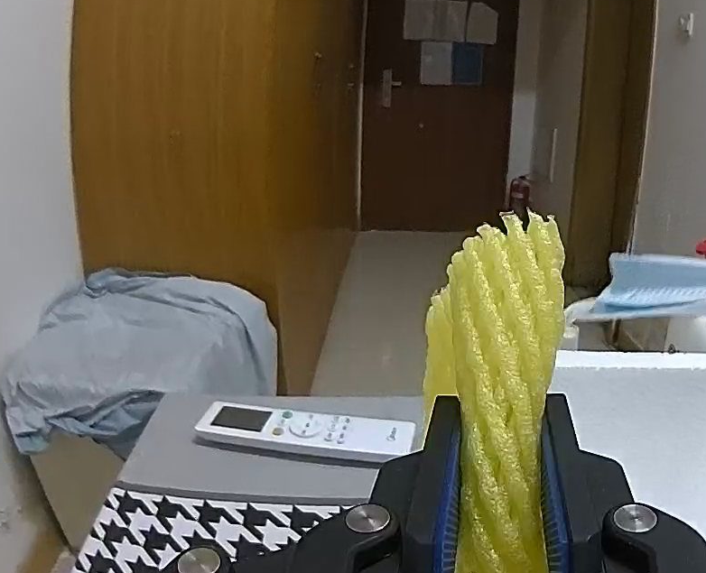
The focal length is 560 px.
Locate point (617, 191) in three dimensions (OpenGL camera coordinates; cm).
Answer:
(130.7, 47.8, -251.8)

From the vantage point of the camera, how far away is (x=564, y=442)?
9.5 cm

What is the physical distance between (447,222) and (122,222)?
111.48 inches

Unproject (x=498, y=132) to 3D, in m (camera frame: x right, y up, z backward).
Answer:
(0.987, 1.079, -3.668)

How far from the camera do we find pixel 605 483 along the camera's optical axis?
0.270ft

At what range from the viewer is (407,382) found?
2020mm

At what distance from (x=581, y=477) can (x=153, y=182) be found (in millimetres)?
1444

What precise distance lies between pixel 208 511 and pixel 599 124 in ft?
8.911

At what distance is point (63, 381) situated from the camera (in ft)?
3.435

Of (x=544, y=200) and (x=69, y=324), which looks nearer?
(x=69, y=324)

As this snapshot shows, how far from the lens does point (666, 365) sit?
0.251 metres

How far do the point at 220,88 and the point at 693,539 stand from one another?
137.6 cm

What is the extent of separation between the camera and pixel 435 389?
0.387 feet

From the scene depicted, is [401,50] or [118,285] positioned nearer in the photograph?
[118,285]

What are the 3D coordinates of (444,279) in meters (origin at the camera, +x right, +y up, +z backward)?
(0.504, 0.039, -3.035)

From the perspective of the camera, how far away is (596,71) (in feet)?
8.036

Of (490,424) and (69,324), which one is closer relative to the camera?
(490,424)

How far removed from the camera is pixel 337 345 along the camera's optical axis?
2.328m

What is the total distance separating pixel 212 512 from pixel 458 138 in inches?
142.61

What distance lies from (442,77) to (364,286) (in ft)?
5.362

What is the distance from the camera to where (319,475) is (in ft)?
1.421

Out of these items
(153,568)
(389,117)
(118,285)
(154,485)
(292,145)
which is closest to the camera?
(153,568)

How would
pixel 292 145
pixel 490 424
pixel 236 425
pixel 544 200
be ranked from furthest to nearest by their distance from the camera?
1. pixel 544 200
2. pixel 292 145
3. pixel 236 425
4. pixel 490 424
